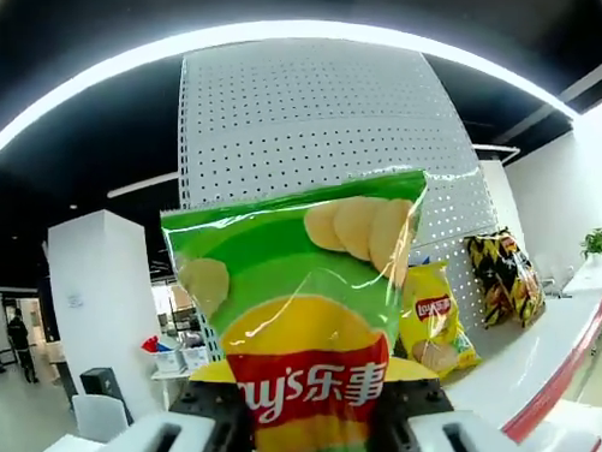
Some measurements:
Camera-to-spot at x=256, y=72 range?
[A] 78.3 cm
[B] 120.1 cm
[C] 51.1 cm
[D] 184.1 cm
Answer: [C]
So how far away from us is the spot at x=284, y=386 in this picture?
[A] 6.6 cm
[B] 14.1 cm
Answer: [A]
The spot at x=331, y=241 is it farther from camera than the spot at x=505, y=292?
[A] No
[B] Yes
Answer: [A]
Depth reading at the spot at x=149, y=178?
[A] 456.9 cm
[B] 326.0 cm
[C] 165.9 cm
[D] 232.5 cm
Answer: [D]
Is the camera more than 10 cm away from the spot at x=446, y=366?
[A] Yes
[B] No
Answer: [A]
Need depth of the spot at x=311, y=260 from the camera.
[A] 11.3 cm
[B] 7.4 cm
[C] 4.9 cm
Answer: [B]
